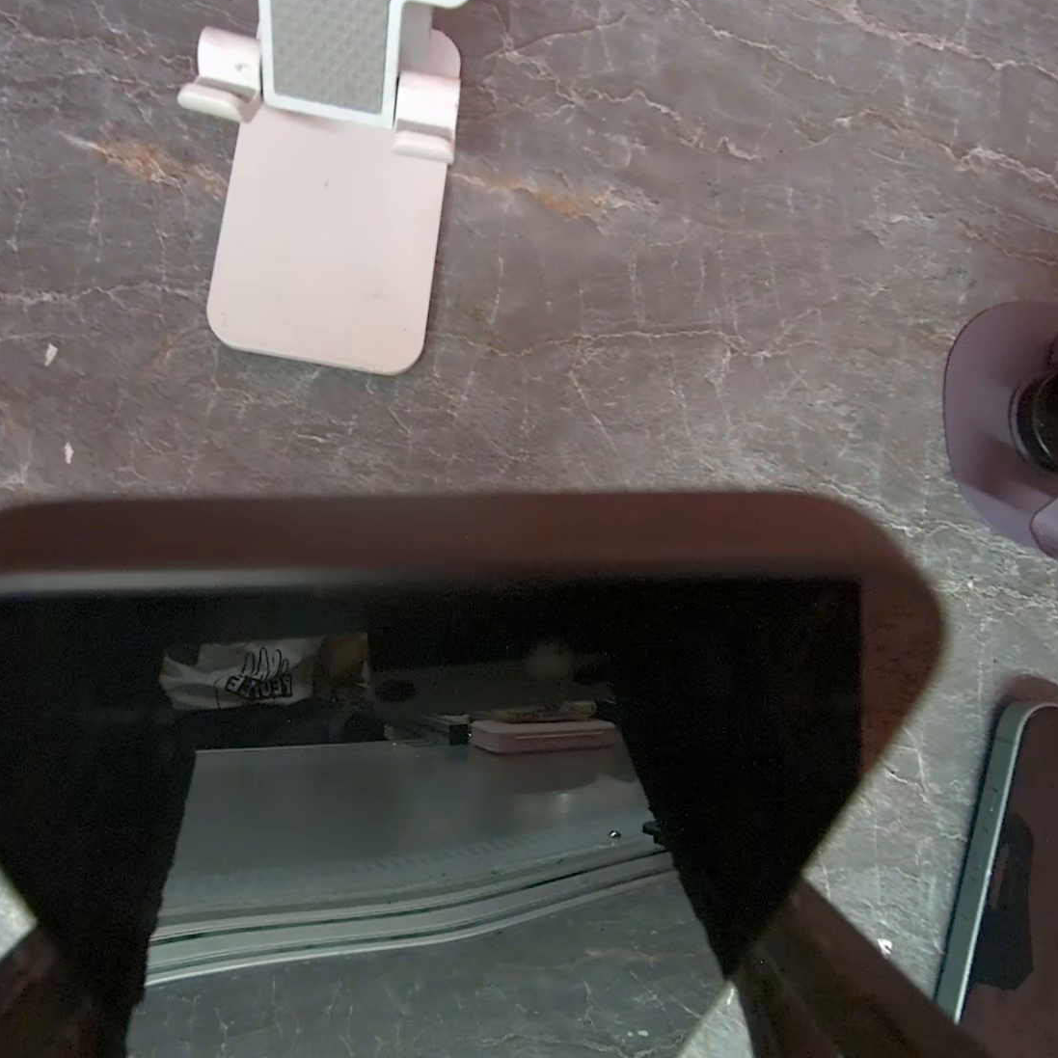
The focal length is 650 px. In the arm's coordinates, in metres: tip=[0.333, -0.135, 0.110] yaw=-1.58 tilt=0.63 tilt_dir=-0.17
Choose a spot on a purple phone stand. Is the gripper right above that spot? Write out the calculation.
Purple phone stand: at (1039, 475)
Spot straight below the gripper: (400, 733)
Error right in the picture ≈ 0.220 m
Error up in the picture ≈ 0.075 m
Picture right, in the arm's axes = (cos(yaw), sin(yaw)) = (cos(-1.58), sin(-1.58)) = (-0.009, -1.000)
Picture up, in the arm's axes = (-sin(yaw), cos(yaw)) = (1.000, -0.009)
Move = error right * picture right + error up * picture up = 0.220 * (-0.009, -1.000) + 0.075 * (1.000, -0.009) = (0.073, -0.221) m
New position = tip + move = (0.333, -0.135) + (0.073, -0.221) = (0.406, -0.356) m
Distance to move = sqrt(0.073^2 + (-0.221)^2) = 0.233 m
Lined up (within 0.02 m)? 0.233 >= 0.02, so no
